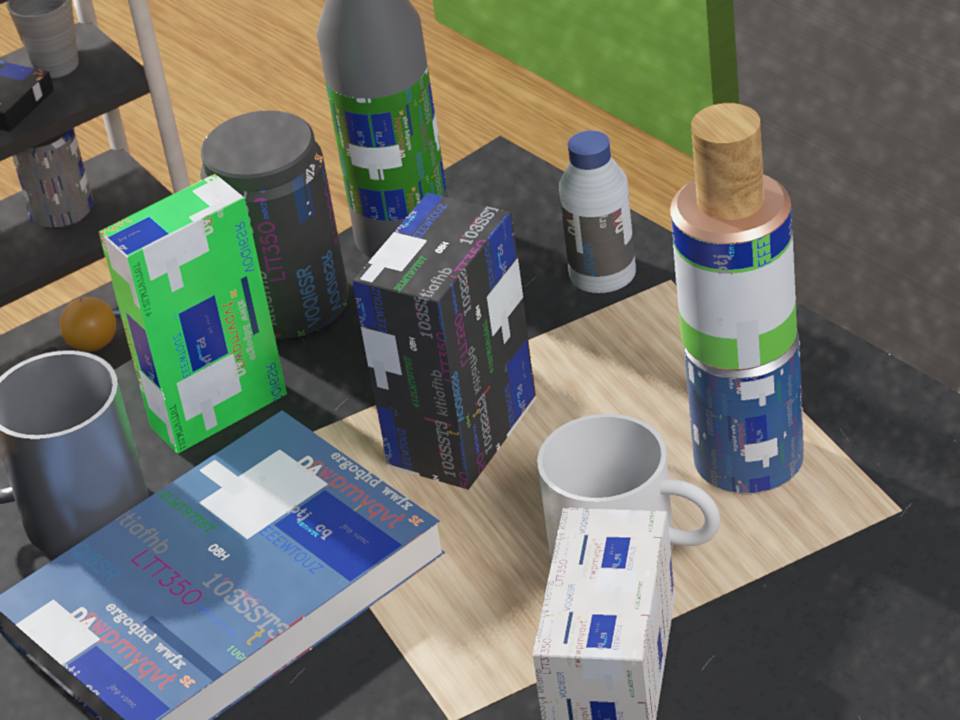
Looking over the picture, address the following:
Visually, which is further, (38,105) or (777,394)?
(38,105)

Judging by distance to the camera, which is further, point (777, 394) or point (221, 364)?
point (221, 364)

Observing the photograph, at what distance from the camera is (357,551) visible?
1.646 m

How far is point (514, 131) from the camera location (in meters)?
3.496

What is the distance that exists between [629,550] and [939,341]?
0.727 m

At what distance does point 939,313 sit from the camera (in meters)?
2.179

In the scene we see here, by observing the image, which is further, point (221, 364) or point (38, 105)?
point (38, 105)

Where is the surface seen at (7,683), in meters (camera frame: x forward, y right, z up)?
(1.634, -0.303, -0.207)

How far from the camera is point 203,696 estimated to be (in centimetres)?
157.5

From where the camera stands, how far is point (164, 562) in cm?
165.9

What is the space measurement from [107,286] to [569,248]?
1547 millimetres

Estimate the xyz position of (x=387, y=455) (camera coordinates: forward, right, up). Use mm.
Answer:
(1740, -63, -65)

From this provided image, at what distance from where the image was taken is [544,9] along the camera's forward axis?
11.452 ft

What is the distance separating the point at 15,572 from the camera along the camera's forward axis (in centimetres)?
171.2

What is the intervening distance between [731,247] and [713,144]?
67mm

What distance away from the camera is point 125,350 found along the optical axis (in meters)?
3.199

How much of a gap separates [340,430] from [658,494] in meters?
0.276
